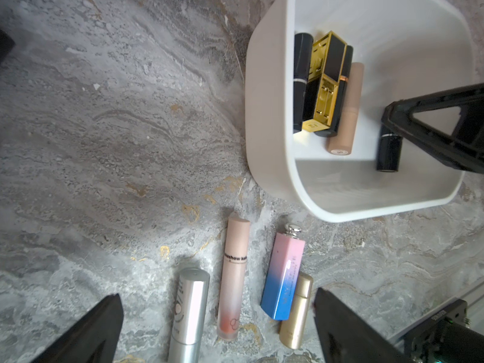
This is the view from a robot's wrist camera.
If this scene were split into depth-ordered layers for compositing, would the layer for the pale pink gloss tube @ <232, 279> sit below the layer for the short black cylinder @ <388, 153>? no
If the camera were pointing due south, would the gold tube @ <296, 311> be west or east of the short black cylinder @ <388, 153>? east
If a second camera were placed far out along the first camera's view direction, facing back at it, which object would it see as closer, the short black cylinder @ <388, 153> or the pale pink gloss tube @ <232, 279>? the short black cylinder
To swap the short black cylinder @ <388, 153> and the silver tube @ <190, 311>, which way should someone at the camera slide the silver tube @ <190, 311>, left or right? right
